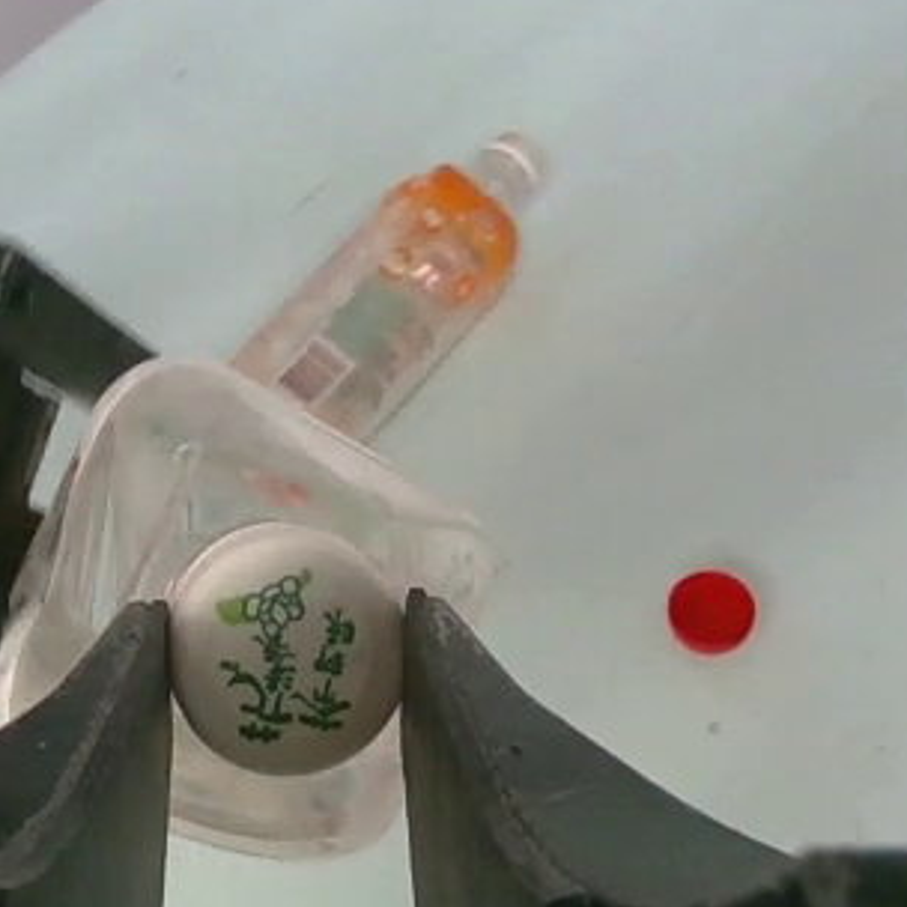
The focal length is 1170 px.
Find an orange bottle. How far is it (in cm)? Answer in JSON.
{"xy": [392, 302], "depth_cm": 50.8}
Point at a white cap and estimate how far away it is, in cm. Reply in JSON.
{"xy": [287, 625], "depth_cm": 13.0}
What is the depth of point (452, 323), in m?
0.522
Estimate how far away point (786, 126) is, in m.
0.553
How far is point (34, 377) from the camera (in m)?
0.273
